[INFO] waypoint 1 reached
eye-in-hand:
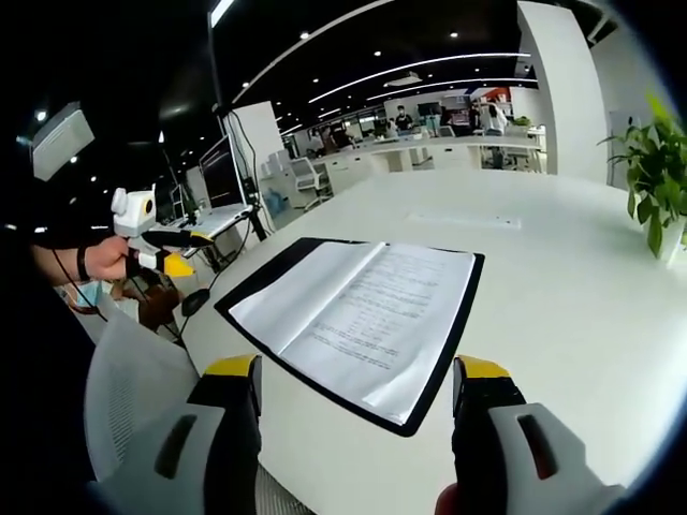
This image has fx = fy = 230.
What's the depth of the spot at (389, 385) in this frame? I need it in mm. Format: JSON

{"answer_mm": 203}

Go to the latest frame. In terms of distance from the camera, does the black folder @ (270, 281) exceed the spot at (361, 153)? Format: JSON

{"answer": false}

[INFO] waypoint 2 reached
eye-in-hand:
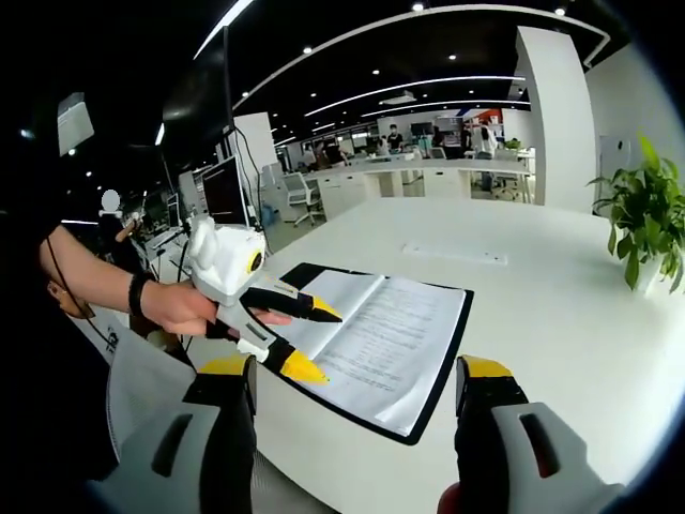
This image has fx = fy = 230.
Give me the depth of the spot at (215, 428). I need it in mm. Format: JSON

{"answer_mm": 45}

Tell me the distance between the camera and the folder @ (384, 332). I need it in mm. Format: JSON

{"answer_mm": 356}

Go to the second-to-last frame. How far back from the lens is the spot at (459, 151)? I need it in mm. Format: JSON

{"answer_mm": 1939}

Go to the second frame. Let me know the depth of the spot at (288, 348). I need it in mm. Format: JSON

{"answer_mm": 207}

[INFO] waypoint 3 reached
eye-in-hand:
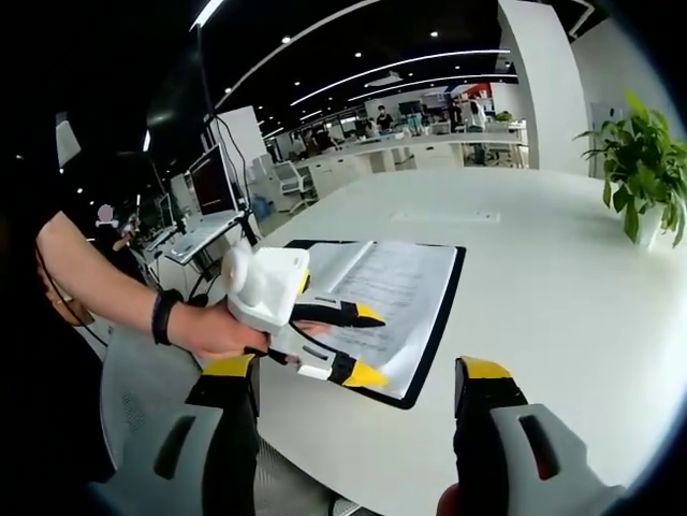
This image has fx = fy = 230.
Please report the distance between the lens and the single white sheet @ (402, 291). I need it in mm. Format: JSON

{"answer_mm": 344}

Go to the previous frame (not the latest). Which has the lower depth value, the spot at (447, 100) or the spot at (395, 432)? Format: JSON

{"answer": "spot at (395, 432)"}

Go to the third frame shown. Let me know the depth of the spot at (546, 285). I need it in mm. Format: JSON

{"answer_mm": 256}

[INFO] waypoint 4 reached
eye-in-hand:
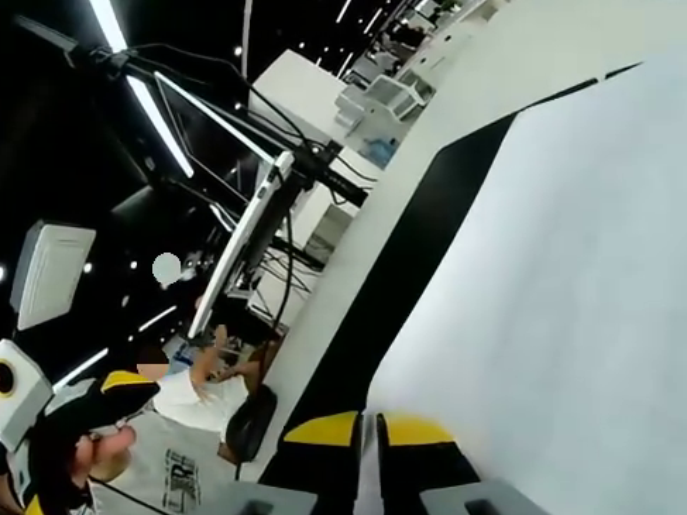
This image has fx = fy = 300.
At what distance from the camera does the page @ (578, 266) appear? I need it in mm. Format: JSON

{"answer_mm": 74}

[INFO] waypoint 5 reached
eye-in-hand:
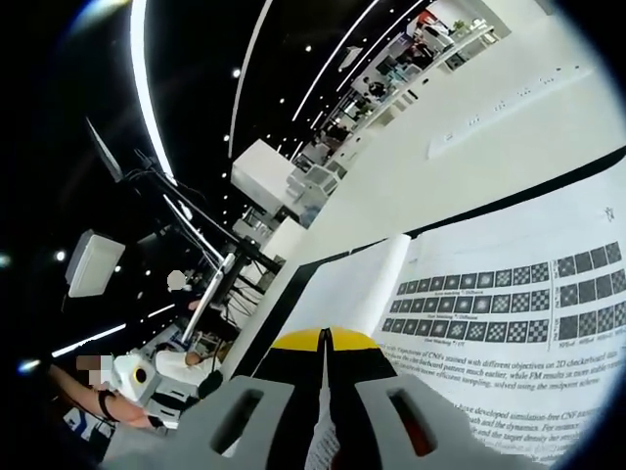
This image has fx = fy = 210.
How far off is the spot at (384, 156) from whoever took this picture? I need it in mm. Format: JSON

{"answer_mm": 421}

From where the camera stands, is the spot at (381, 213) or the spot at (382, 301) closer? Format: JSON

{"answer": "spot at (382, 301)"}

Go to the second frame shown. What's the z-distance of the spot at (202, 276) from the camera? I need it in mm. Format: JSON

{"answer_mm": 186}

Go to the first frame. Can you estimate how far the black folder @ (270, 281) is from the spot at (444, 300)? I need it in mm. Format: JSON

{"answer_mm": 355}

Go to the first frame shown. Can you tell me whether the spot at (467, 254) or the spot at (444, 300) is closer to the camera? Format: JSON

{"answer": "spot at (444, 300)"}

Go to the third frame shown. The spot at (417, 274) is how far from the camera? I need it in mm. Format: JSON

{"answer_mm": 368}

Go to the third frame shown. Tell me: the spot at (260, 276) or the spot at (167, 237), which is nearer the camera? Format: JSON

{"answer": "spot at (260, 276)"}

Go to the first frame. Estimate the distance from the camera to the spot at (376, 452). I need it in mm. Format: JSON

{"answer_mm": 151}

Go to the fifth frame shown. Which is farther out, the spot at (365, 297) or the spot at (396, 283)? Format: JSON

{"answer": "spot at (365, 297)"}

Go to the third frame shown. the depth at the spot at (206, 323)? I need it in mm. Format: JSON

{"answer_mm": 188}

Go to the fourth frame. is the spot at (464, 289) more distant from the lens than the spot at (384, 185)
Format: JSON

{"answer": false}

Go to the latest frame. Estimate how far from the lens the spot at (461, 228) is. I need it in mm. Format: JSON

{"answer_mm": 96}

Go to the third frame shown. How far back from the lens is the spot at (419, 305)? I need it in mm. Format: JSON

{"answer_mm": 308}

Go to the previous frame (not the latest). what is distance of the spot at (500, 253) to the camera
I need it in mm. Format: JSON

{"answer_mm": 116}

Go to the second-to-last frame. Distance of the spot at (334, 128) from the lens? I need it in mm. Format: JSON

{"answer_mm": 3895}

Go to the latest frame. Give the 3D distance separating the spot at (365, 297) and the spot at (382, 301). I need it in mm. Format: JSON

{"answer_mm": 22}

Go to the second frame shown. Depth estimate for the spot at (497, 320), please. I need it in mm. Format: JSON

{"answer_mm": 323}

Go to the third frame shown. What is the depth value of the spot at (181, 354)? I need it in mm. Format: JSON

{"answer_mm": 326}

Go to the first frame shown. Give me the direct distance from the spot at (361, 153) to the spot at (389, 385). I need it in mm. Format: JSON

{"answer_mm": 2808}

